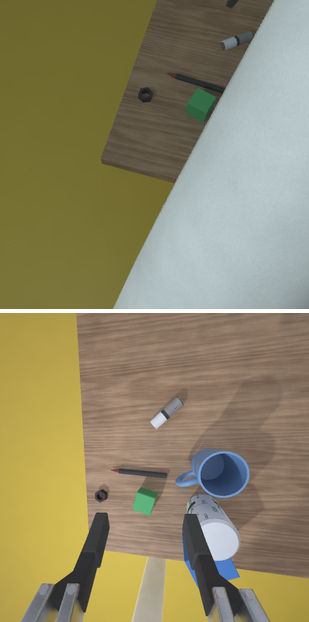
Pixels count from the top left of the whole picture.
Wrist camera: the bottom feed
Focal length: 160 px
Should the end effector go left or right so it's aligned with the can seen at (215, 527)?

Right.

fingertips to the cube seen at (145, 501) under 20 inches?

Yep.

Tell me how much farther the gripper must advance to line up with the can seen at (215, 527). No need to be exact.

6 centimeters.

